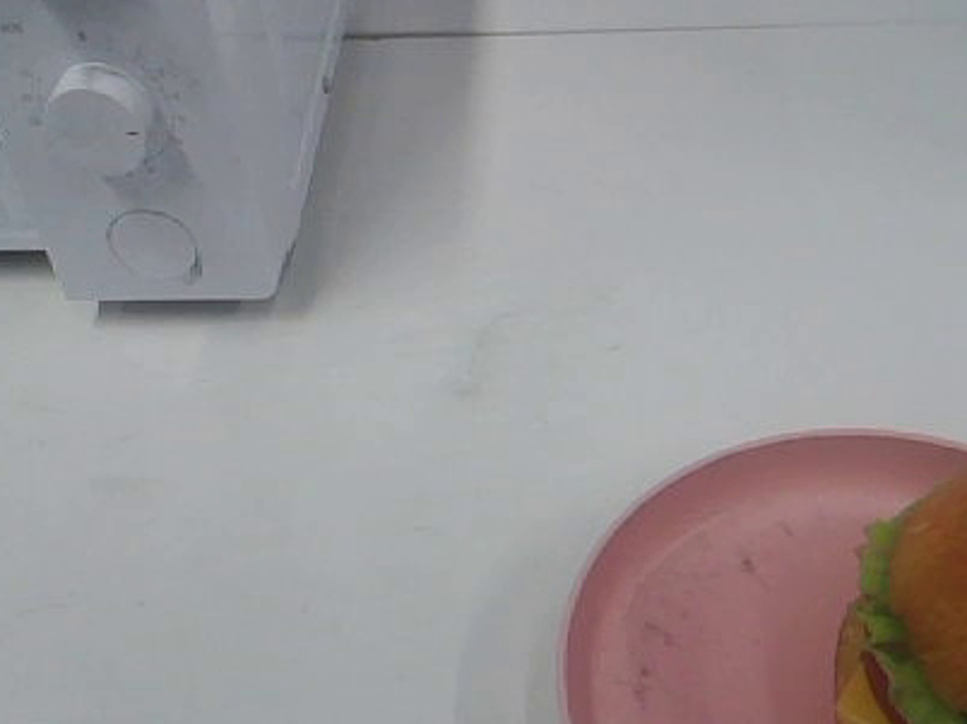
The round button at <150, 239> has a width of 0.036 m.
